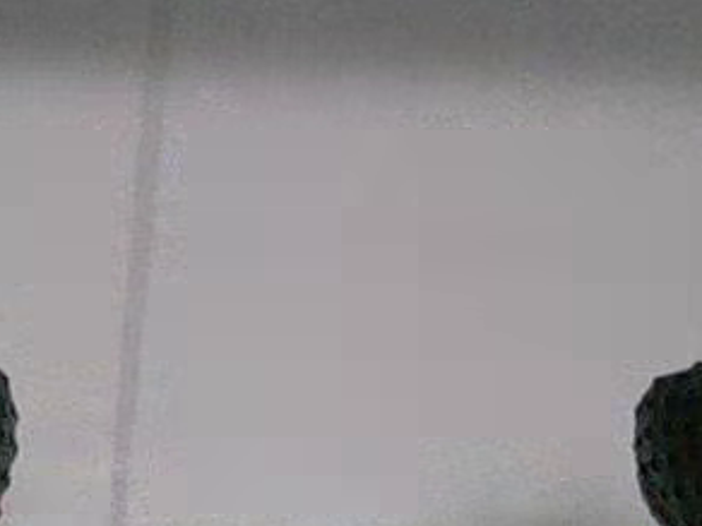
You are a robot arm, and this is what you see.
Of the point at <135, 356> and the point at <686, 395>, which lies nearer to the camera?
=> the point at <686, 395>
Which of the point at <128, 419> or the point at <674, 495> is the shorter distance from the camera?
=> the point at <674, 495>
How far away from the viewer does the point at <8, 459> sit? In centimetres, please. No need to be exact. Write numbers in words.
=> ten centimetres
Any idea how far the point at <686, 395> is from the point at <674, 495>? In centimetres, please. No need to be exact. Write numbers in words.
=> one centimetre
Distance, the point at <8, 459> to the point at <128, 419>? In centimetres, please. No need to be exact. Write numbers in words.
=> fifty-three centimetres
